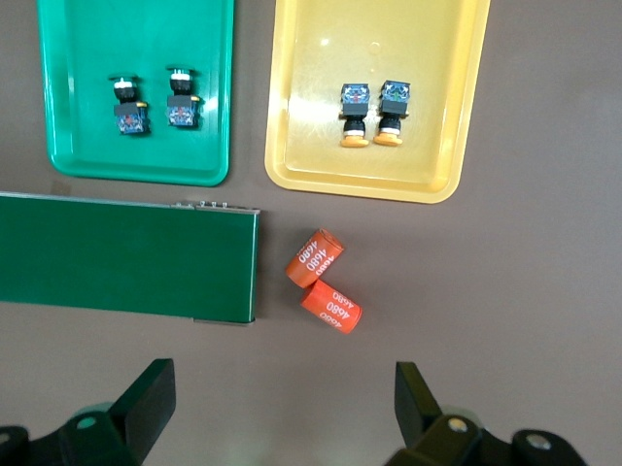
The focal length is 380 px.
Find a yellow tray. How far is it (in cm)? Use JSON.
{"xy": [420, 43], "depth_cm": 49.6}
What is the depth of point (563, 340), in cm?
57.5
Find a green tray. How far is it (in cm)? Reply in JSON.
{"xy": [93, 39], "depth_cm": 51.0}
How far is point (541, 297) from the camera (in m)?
0.563
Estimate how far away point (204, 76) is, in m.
0.512
